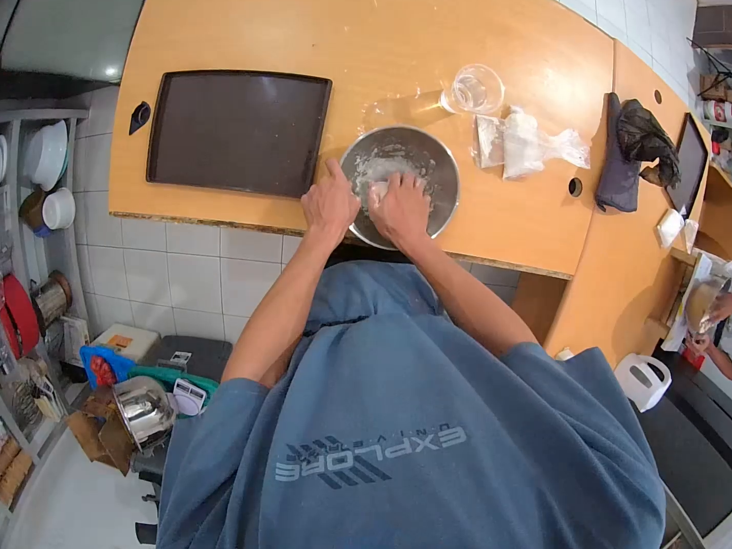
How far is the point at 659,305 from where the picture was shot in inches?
32.33

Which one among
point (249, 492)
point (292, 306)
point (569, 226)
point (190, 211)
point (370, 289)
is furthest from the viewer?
point (569, 226)

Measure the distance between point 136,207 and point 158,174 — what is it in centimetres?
9.5

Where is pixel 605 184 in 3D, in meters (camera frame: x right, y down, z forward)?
(0.605, -0.232, 0.609)

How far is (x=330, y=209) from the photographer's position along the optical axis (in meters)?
0.482

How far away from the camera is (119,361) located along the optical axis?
1103mm

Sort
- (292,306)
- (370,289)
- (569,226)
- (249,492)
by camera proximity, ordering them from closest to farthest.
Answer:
(249,492), (292,306), (370,289), (569,226)

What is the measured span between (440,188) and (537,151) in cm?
22.7

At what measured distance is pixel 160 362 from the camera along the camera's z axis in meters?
1.126

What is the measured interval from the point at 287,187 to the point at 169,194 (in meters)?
0.266

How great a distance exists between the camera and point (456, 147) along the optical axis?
59.3cm

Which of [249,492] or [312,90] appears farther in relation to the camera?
[312,90]

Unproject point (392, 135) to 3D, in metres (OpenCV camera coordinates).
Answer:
(0.047, -0.258, 0.545)

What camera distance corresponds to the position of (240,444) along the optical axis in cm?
23.5

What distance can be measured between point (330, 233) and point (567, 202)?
1.892ft

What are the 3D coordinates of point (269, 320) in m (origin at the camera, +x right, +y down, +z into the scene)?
(-0.120, 0.056, 0.379)

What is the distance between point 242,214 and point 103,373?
124.9cm

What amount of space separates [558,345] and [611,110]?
0.681 m

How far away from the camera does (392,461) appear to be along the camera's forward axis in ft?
0.666

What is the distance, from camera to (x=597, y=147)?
584 mm

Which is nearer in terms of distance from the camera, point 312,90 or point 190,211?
point 312,90

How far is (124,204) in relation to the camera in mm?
555

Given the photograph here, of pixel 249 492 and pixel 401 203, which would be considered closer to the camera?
pixel 249 492
